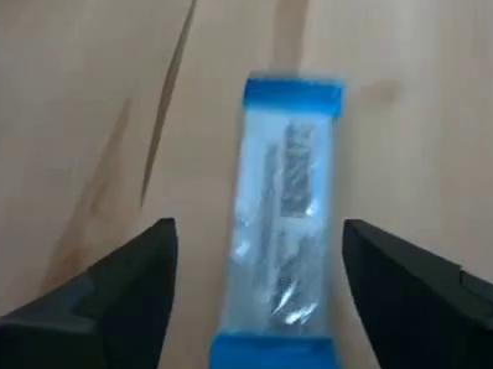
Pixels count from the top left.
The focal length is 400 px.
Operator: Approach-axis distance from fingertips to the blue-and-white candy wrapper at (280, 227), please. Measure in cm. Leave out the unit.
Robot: 1.6
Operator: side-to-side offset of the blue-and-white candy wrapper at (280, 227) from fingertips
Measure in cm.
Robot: right: 0.7
